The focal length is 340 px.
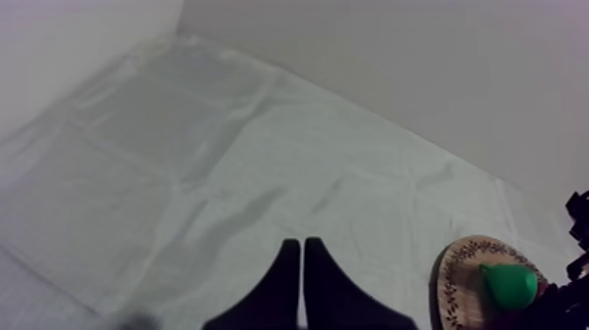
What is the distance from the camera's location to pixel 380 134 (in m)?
0.611

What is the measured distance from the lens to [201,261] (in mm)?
313

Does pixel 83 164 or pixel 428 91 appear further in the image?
pixel 428 91

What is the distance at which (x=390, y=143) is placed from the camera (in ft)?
1.969

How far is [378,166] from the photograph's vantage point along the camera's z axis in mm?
533

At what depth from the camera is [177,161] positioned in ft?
1.329

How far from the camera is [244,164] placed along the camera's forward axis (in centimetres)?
43.8

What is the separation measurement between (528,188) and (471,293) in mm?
474

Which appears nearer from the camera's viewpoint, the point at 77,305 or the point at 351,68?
the point at 77,305

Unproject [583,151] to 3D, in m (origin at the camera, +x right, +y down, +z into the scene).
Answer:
(0.719, -0.041, 0.614)

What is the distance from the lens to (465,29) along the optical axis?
549 millimetres

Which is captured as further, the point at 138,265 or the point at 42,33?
the point at 42,33

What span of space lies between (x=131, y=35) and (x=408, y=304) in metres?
0.610

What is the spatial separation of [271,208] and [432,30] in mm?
456

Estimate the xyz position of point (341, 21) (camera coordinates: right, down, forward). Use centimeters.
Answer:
(8.9, -27.7, 59.7)

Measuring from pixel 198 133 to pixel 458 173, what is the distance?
487 mm

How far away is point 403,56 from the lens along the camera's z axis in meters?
0.601

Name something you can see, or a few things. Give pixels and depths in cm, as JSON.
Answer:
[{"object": "pear", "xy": [510, 284], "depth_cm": 35.0}, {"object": "board", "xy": [456, 281], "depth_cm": 38.0}]
